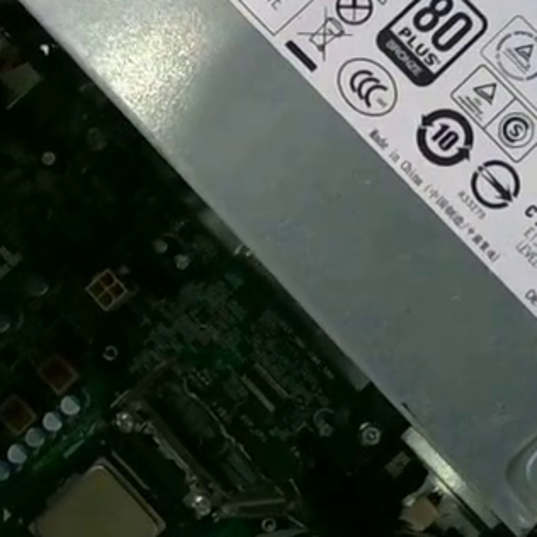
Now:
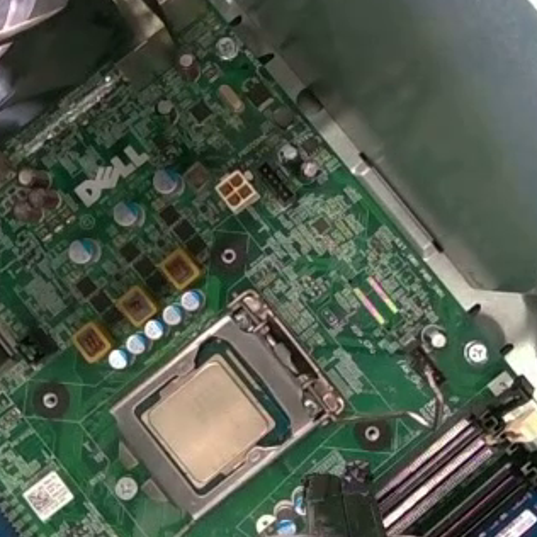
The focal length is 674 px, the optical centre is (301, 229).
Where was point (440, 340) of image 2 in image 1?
[329, 429]
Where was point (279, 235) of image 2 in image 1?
[161, 327]
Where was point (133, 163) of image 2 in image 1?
[8, 264]
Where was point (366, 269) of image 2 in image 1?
[252, 356]
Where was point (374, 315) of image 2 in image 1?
[264, 402]
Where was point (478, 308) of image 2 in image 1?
[371, 387]
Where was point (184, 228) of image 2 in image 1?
[63, 327]
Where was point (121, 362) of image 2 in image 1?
[3, 473]
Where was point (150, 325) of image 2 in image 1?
[30, 433]
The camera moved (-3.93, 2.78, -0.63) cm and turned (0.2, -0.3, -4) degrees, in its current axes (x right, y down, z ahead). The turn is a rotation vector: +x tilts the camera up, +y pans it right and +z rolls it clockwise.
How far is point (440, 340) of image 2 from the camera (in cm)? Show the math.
In image 1: (329, 429)
Lens distortion: small
Without the rotation = (329, 429) rotated by (-0.2, 0.3, 4) degrees = (318, 433)
Disparity in x = 318 − 440 = -122 px
Pixels from centre = 318 − 301 = 17 px
Depth = (focal length × move right − pixels from centre × move ahead) / disparity = (674 × (-3.93) − 17 × (-0.63)) / (-122) = (-2648.82 − (-10.71)) / (-122) = -2638.11 / (-122) = 21.6 cm
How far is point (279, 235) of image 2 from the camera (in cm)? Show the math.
In image 1: (161, 327)
Lens distortion: small
Without the rotation = (161, 327) rotated by (-0.2, 0.3, 4) degrees = (158, 319)
Disparity in x = 158 − 279 = -121 px
Pixels from centre = 158 − 301 = -143 px
Depth = (focal length × move right − pixels from centre × move ahead) / disparity = (674 × (-3.93) − (-143) × (-0.63)) / (-121) = (-2648.82 − 90.09) / (-121) = -2738.91 / (-121) = 22.6 cm
